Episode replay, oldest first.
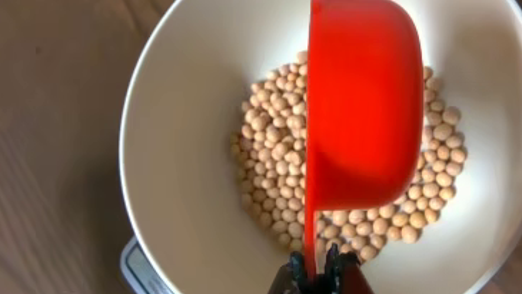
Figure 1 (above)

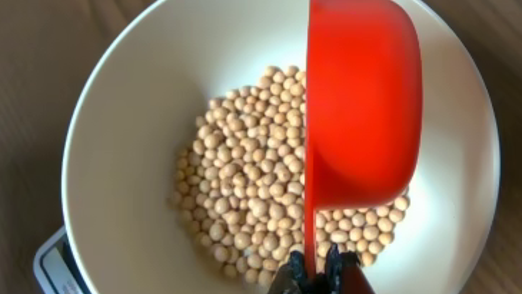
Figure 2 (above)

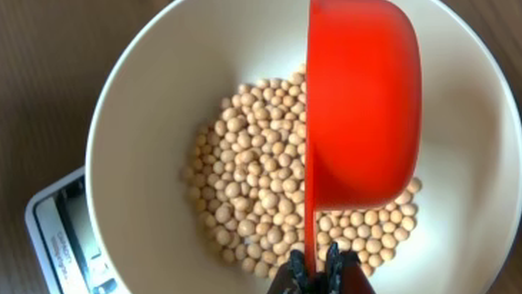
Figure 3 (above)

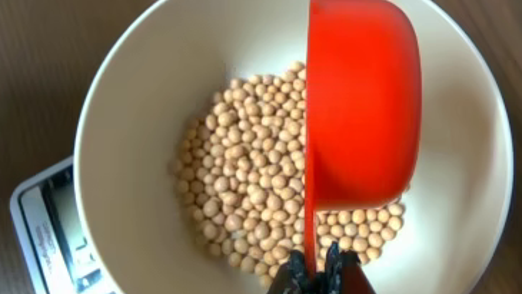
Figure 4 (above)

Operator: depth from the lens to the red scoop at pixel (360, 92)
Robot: 4.1 inches
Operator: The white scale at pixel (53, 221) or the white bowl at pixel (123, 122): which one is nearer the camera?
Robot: the white bowl
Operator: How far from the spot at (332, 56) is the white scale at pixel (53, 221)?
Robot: 8.3 inches
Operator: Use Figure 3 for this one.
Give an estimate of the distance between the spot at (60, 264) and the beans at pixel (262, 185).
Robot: 4.7 inches
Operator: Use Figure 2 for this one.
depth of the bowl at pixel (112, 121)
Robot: 8.3 inches
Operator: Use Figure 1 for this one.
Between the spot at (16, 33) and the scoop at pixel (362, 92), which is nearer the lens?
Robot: the scoop at pixel (362, 92)
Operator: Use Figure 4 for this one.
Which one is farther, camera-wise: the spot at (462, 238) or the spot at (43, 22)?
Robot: the spot at (43, 22)
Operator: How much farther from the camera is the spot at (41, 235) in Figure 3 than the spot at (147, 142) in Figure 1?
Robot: 2.1 inches
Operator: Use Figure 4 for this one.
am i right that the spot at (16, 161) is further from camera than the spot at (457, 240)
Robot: yes
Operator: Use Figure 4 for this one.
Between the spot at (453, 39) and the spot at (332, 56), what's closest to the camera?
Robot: the spot at (332, 56)
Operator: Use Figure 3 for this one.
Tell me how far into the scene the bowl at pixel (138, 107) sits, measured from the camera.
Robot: 8.1 inches
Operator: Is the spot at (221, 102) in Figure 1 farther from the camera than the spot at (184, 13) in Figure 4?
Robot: yes
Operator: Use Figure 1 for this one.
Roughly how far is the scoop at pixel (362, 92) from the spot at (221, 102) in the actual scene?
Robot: 5.9 inches
